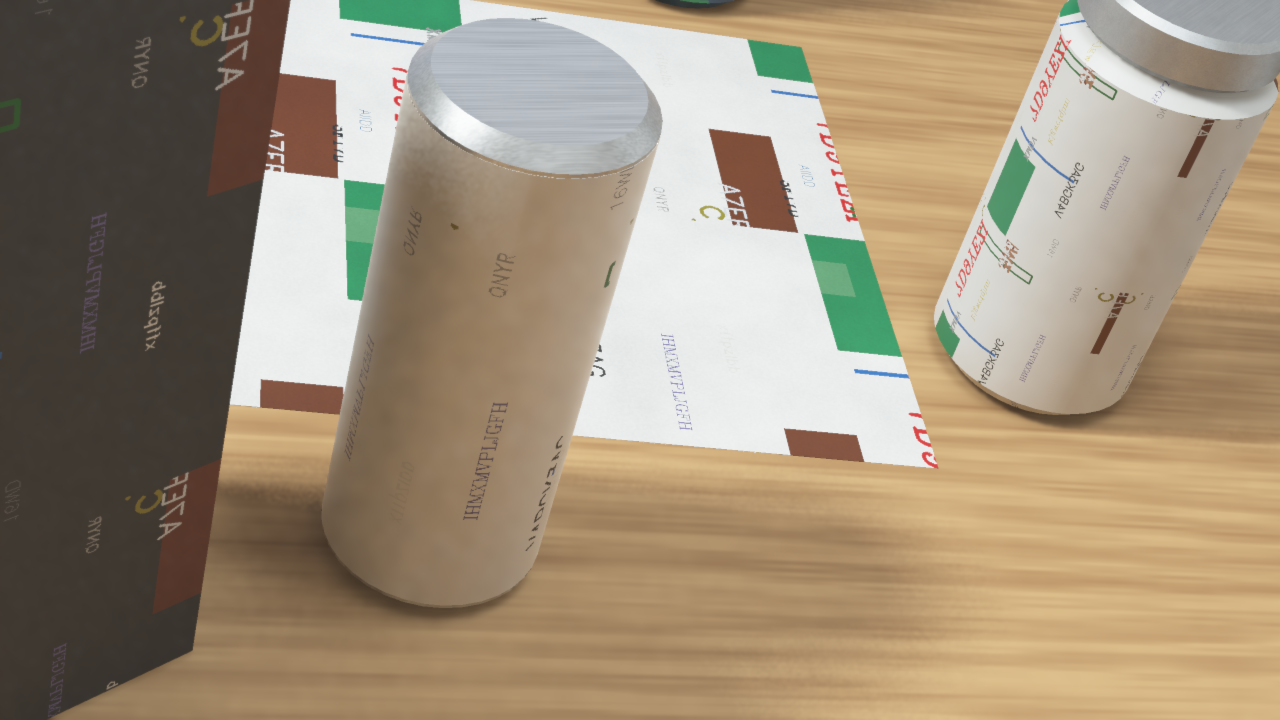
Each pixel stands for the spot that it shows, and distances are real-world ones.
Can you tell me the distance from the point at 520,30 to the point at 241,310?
86 mm

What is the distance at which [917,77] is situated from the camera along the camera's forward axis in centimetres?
73.2

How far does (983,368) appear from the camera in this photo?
594 millimetres

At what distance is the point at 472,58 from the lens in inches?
16.69

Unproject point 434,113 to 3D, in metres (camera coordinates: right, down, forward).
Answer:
(-0.040, -0.048, 0.411)

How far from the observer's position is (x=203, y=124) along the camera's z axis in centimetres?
36.1

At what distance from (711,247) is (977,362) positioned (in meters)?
0.088

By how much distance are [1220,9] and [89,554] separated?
12.24 inches

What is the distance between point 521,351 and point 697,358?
6.02 inches

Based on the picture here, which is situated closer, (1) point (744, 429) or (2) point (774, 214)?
(1) point (744, 429)

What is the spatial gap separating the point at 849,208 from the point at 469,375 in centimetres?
24.7

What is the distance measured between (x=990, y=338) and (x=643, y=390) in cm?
10.1

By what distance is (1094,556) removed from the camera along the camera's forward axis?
22.08 inches

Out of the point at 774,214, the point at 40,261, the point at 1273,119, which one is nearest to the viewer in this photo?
the point at 40,261

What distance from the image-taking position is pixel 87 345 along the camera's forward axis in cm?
37.6

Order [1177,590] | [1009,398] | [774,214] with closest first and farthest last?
[1177,590] < [1009,398] < [774,214]

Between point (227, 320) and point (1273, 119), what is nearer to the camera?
point (227, 320)

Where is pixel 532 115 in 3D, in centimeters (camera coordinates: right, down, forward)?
(-2.1, -4.8, 41.3)

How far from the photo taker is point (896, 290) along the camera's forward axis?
24.88 inches

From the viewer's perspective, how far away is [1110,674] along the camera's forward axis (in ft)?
1.732

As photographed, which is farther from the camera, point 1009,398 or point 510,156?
point 1009,398

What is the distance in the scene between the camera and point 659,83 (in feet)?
2.259

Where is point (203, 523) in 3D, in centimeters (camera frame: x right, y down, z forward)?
(-9.1, 3.4, 43.6)
